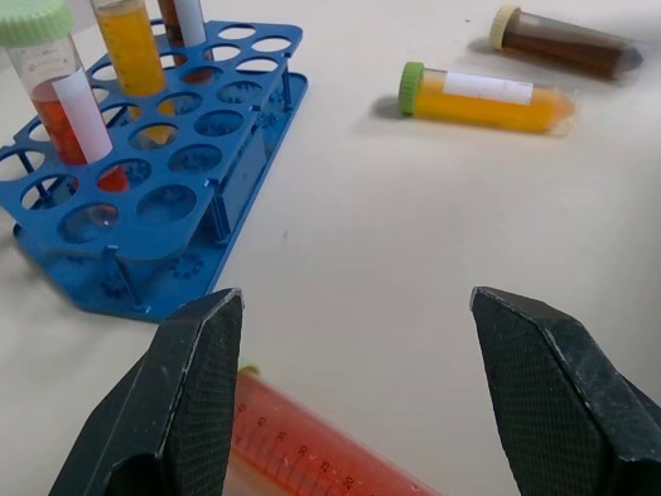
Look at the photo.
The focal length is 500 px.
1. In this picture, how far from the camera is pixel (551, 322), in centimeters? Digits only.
7.6
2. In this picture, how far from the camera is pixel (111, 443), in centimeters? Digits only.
5.9
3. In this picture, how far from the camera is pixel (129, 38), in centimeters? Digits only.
27.4
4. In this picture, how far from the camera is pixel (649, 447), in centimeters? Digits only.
5.8
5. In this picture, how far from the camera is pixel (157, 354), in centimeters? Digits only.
7.1
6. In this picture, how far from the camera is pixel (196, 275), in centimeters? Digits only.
24.6
